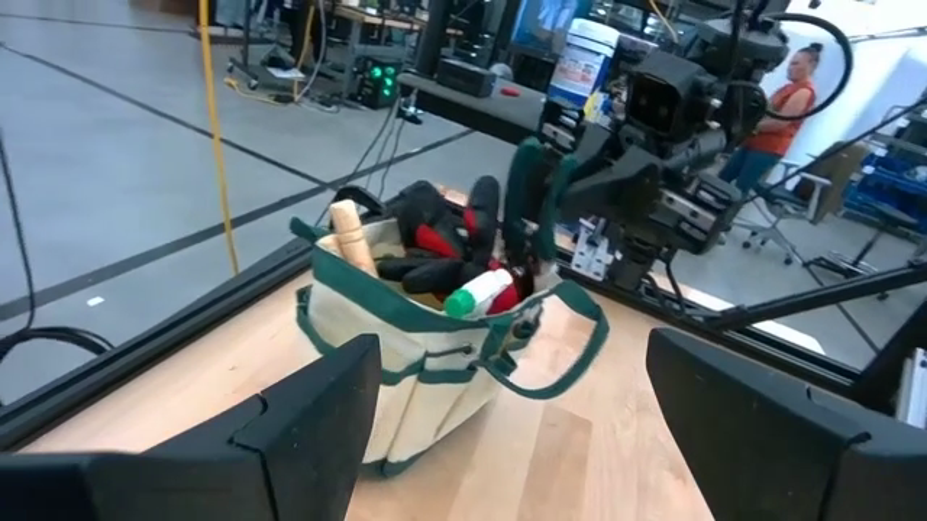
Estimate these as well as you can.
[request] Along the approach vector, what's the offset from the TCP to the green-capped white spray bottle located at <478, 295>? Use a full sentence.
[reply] The along-axis distance from the fingertips to the green-capped white spray bottle located at <478, 295> works out to 16.4 cm.
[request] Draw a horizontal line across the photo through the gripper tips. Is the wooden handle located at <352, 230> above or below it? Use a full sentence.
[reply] In the photo, the wooden handle located at <352, 230> is above the gripper tips.
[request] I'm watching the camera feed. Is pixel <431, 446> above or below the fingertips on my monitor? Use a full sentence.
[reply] Pixel <431, 446> appears below the fingertips in the photo.
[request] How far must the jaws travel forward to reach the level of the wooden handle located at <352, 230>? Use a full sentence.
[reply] Looking down the gripper's axis, the fingertips are behind the wooden handle located at <352, 230> by 19.1 cm.
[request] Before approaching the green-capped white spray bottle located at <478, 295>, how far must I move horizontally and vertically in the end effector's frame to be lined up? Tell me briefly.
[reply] You'd move 0.4 cm left and 5.9 cm down.
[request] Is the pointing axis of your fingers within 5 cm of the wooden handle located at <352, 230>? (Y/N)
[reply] N
